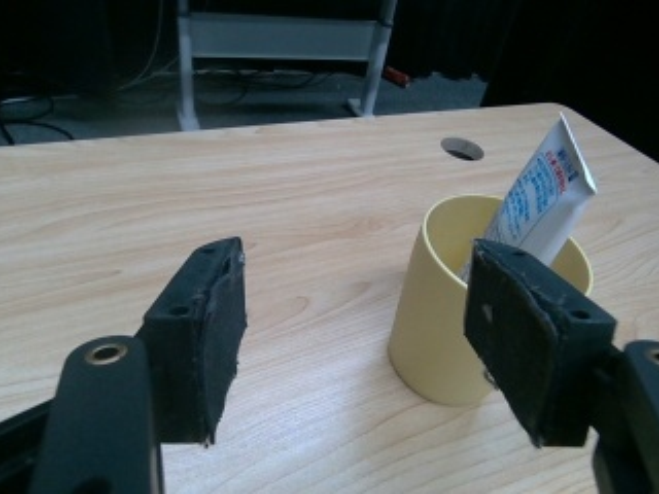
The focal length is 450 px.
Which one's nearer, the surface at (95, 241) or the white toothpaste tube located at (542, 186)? The white toothpaste tube located at (542, 186)
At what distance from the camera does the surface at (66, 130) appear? 143.6 centimetres
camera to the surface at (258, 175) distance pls 40.4 centimetres
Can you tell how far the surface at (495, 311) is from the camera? 8.9 centimetres
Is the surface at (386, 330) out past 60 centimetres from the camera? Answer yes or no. No
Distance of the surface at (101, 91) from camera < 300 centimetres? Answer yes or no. Yes
